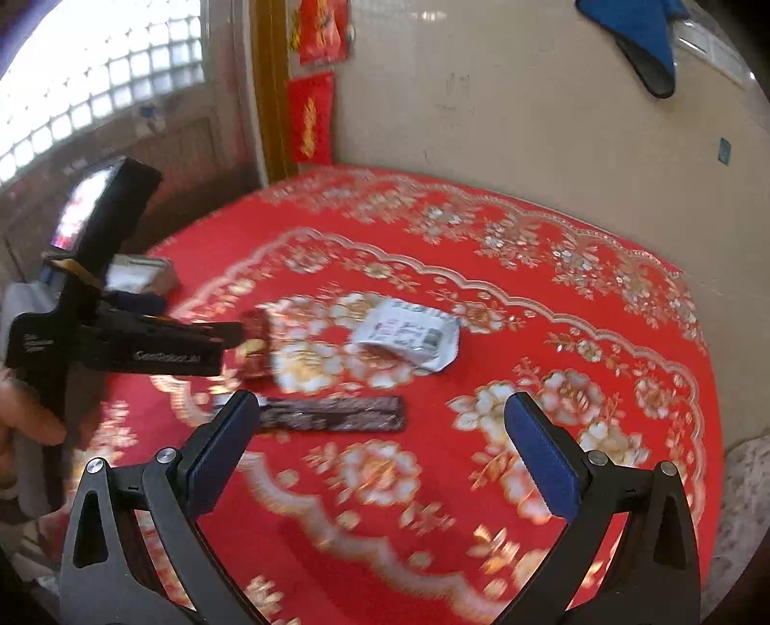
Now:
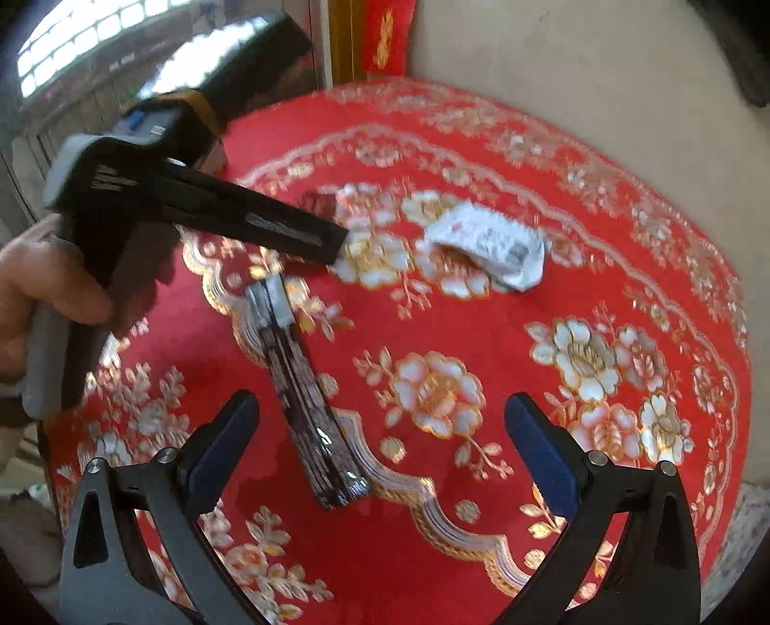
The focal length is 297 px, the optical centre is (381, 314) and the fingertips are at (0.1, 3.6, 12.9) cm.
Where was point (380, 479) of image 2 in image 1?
[343, 544]
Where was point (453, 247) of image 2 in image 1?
[376, 345]
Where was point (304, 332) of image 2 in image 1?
[263, 440]
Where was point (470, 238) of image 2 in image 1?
[390, 335]
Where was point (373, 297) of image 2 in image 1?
[314, 401]
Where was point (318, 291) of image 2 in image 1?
[269, 402]
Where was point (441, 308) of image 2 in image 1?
[372, 401]
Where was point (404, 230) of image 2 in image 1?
[335, 334]
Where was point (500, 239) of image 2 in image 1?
[416, 331]
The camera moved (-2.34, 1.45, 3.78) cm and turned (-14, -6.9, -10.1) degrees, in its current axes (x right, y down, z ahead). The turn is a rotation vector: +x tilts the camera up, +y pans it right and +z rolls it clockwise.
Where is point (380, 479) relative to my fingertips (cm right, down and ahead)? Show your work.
Same point in image 1: (343, 544)
Lens distortion: too large to triangulate
Depth by eye ≈ 12.5 cm
Right of the camera ≈ -0.1 cm
Down from the camera ≈ 7.8 cm
From the fingertips = (right, down, depth) − fingertips = (-0.1, 7.8, 12.5) − (0.1, 3.6, 12.9) = (-0.2, 4.2, -0.4) cm
Between the fingers? no
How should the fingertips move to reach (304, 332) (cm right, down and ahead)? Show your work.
Same point in image 1: (263, 440)
Lens distortion: too large to triangulate
Depth by eye ≈ 16.7 cm
Right of the camera = (x − centre x) × depth ÷ focal length = (304 − 381) × 16.7 ÷ 297 = -4.3 cm
Down from the camera = (y − centre y) × depth ÷ focal length = (332 − 314) × 16.7 ÷ 297 = 1.0 cm
From the fingertips = (right, down, depth) − fingertips = (-4.3, 1.0, 16.7) − (0.1, 3.6, 12.9) = (-4.4, -2.6, 3.8) cm
Between the fingers? no
